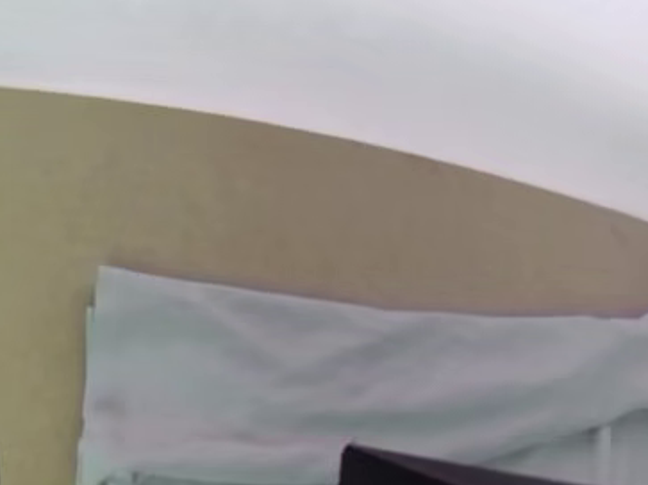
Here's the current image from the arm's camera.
### distance from camera to pixel (440, 295), in cm? Just the number.
48.1

### If I'm looking through this camera, how far away is pixel (579, 77), in cm? Just the number.
58.9

### Pixel (338, 402): more than 70 centimeters from the lens or not? Answer yes or no.
no

### distance from camera to pixel (620, 11), in cm? Just the number.
52.7

### What distance separates pixel (181, 295) from the camera, in cm? Just the number.
36.8

